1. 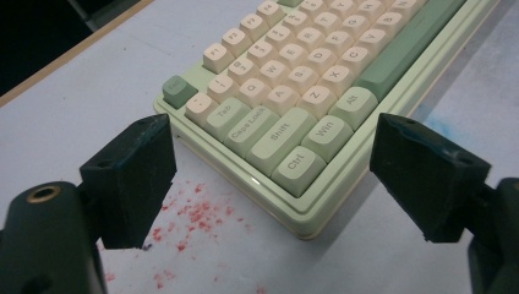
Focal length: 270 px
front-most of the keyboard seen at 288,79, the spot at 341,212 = spot at 341,212
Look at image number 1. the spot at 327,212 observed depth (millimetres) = 127
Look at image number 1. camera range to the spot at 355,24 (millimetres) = 173
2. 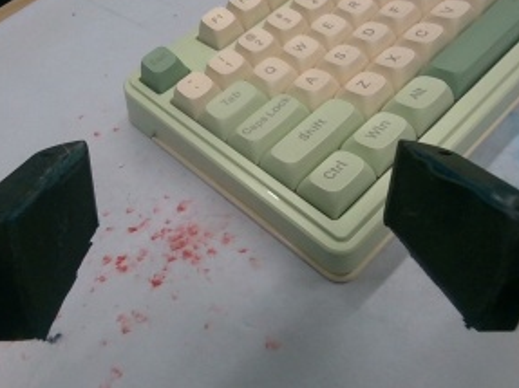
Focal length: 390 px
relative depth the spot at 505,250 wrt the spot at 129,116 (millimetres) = -137
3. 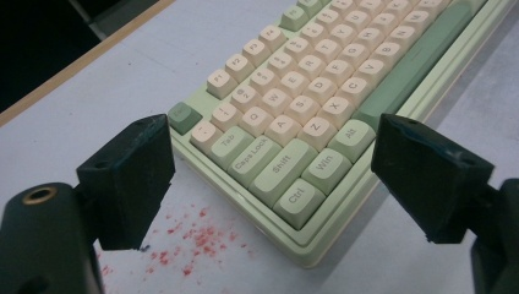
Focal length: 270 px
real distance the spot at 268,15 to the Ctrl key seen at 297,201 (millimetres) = 244
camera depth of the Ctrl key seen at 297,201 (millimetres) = 132
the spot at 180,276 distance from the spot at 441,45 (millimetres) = 214
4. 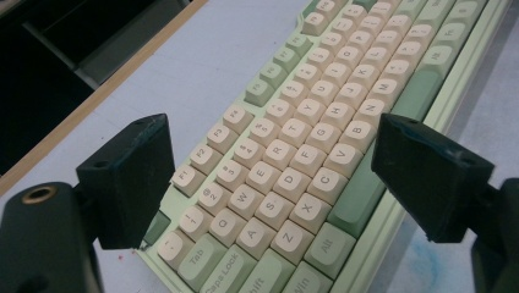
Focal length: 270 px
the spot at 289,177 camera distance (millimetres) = 158
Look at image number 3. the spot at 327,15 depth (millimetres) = 206
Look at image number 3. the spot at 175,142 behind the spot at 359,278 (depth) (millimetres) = 53
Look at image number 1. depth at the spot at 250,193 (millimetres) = 144
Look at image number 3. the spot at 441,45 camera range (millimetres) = 166
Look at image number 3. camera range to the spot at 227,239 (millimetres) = 162
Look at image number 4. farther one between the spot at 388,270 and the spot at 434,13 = spot at 434,13
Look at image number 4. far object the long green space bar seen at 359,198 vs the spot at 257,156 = spot at 257,156
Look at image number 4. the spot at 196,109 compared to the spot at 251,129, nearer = spot at 251,129
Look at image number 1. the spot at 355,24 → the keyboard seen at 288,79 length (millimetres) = 62
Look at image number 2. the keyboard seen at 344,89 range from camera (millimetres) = 159
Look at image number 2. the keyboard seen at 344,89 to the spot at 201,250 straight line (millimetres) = 87
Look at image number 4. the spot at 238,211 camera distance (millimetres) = 159
